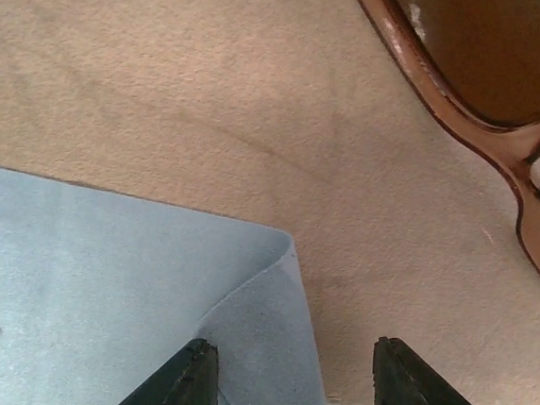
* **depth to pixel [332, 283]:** 97 mm
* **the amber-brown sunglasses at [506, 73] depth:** 69 mm
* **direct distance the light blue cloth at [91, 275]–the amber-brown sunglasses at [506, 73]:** 91 mm
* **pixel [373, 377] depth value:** 95 mm
